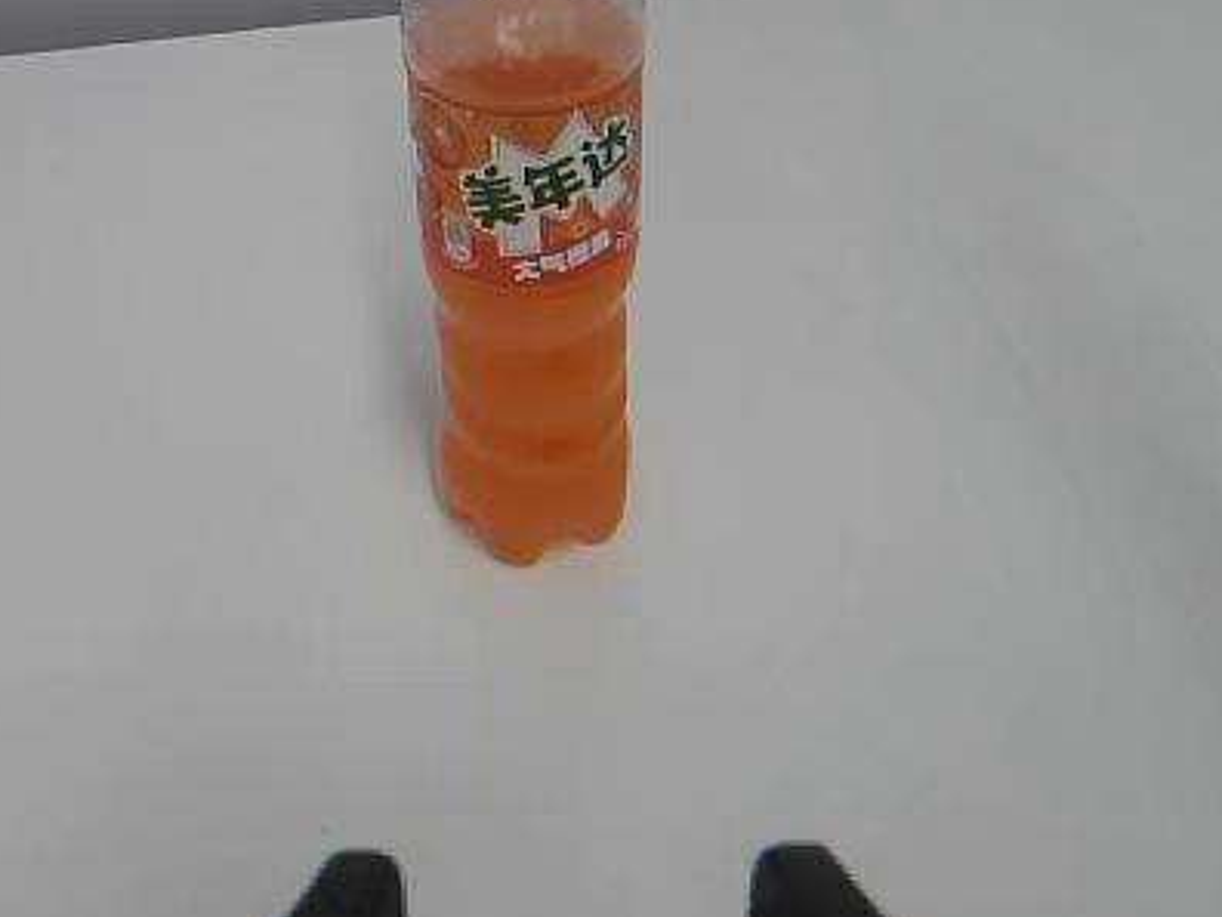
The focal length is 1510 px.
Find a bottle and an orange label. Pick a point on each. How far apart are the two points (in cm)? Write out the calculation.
Bottle: pixel (526, 4), depth ≈ 35.0 cm
Orange label: pixel (526, 189), depth ≈ 37.5 cm
Offset in the image plane ≈ 3.7 cm
Depth offset = 37.5 - 35.0 = 2.5 cm
Total distance = √(offset in the image plane² + depth offset²) = √(3.7² + 2.5²) = 4.5 cm
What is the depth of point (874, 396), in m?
0.520
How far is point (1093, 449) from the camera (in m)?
0.500
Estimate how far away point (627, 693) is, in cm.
43.5
